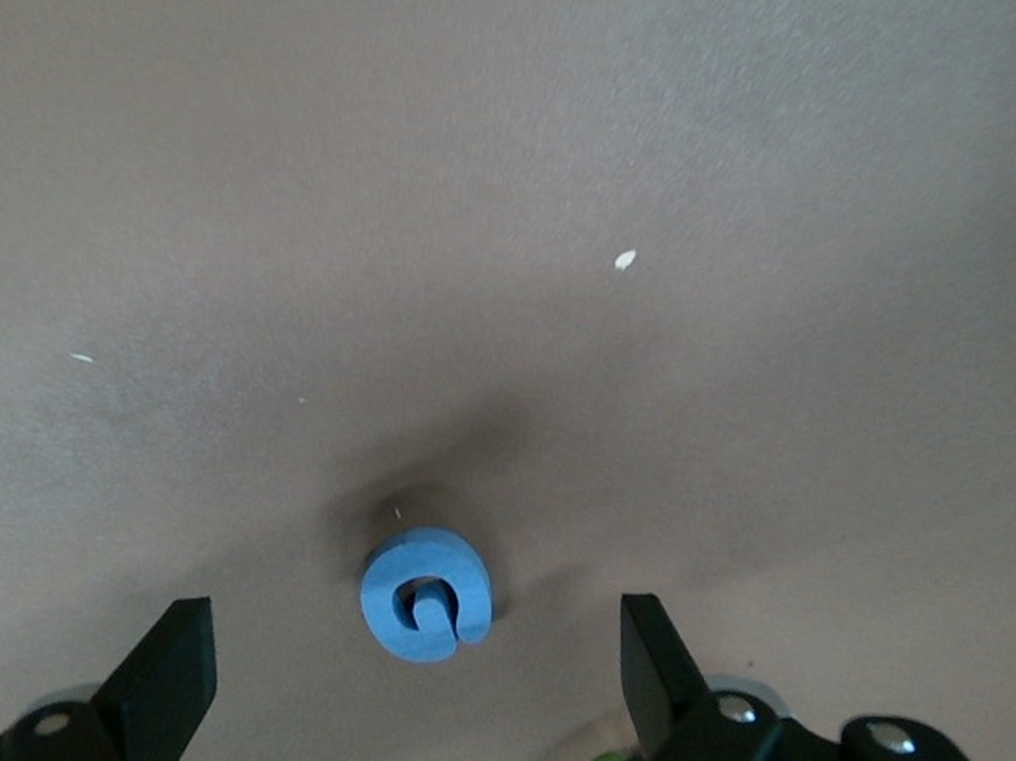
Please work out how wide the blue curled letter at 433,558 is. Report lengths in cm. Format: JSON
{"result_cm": 3.2}

